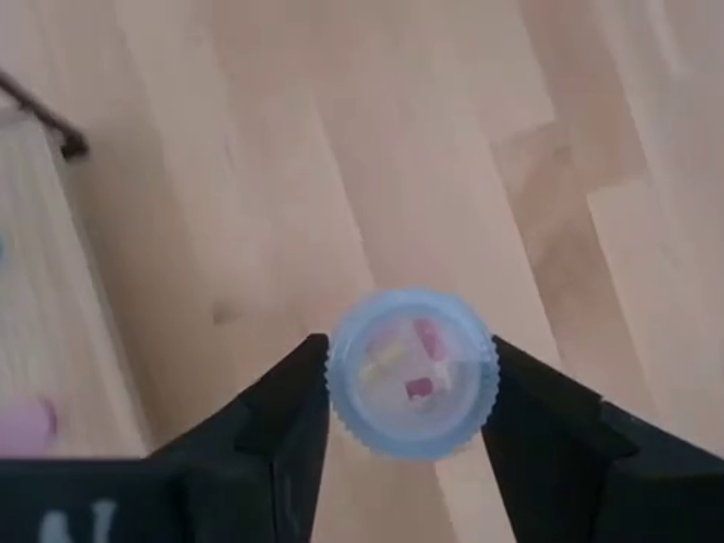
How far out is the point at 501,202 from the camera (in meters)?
0.300

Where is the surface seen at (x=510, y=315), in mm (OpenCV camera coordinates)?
(90, 27, 297)

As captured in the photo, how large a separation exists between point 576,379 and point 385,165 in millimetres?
175

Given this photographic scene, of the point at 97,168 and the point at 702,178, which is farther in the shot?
the point at 702,178

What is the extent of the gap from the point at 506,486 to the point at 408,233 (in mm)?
216

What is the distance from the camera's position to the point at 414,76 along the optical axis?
0.977 feet

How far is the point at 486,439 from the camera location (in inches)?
3.77

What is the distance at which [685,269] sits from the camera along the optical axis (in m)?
0.309

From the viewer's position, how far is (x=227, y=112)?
0.287 meters

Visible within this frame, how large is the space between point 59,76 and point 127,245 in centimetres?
10.6

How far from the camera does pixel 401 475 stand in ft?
0.943

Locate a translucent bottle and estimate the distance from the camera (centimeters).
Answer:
(412, 374), 9.0 centimeters

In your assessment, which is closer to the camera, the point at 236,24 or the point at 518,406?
the point at 518,406

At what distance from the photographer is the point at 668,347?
12.03 inches

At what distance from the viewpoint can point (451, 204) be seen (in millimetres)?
297

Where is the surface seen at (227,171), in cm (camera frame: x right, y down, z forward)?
(-7.9, -5.9, 28.5)

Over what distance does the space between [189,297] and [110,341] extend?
0.055 m

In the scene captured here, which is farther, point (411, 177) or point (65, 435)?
point (411, 177)
